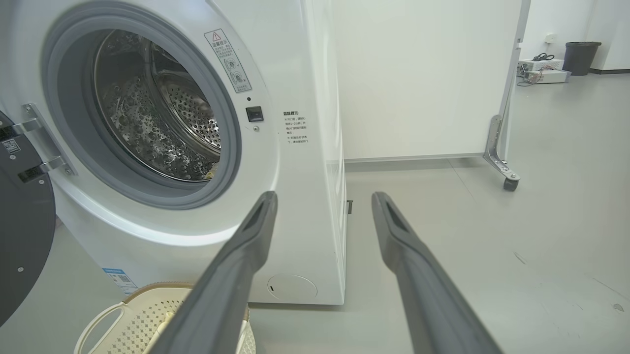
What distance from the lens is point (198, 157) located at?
0.737 metres

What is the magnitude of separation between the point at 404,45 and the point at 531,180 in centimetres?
72.3

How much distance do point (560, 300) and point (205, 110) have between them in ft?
3.484

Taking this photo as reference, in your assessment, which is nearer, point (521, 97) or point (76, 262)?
point (76, 262)

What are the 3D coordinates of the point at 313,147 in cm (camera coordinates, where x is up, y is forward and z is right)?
(6.7, 35.5, -0.2)

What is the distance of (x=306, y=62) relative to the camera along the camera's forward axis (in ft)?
0.975

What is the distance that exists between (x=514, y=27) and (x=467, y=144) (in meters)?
0.410

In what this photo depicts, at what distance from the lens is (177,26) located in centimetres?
30.3

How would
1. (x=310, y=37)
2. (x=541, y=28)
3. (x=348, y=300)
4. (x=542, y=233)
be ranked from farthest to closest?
(x=541, y=28), (x=542, y=233), (x=348, y=300), (x=310, y=37)

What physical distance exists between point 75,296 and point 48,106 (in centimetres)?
63.2

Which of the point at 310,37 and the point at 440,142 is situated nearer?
the point at 310,37

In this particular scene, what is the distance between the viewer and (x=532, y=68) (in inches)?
89.48

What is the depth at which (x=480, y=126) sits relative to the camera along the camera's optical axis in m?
0.934

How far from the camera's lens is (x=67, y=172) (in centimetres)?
44.8

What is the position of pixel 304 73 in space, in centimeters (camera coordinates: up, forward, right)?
(15.0, 30.4, -1.3)

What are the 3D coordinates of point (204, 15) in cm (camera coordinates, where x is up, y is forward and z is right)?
(21.8, 29.2, -13.6)

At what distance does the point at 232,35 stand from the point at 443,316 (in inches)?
14.13

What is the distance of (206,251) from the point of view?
0.498 metres

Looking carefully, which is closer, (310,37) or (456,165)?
(310,37)

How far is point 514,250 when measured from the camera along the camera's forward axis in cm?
65.9

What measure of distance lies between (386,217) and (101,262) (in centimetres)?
74.2

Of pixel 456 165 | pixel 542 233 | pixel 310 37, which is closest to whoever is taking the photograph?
pixel 310 37

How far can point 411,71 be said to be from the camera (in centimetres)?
86.0
